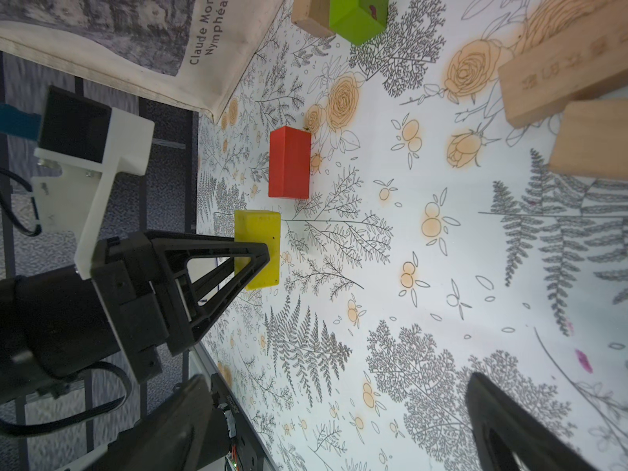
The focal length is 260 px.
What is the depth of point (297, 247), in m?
0.276
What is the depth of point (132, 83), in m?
0.384
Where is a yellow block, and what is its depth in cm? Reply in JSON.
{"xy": [256, 224], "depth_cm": 20.7}
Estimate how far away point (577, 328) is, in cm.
11.2
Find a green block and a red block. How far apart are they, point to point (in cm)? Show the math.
Green block: pixel (358, 18), depth ≈ 18.0 cm
Red block: pixel (289, 141), depth ≈ 24.1 cm
Offset in the image plane ≈ 8.1 cm
Depth offset = 24.1 − 18.0 = 6.1 cm
Total distance = √(offset in the image plane² + depth offset²) = √(8.1² + 6.1²) = 10.1 cm
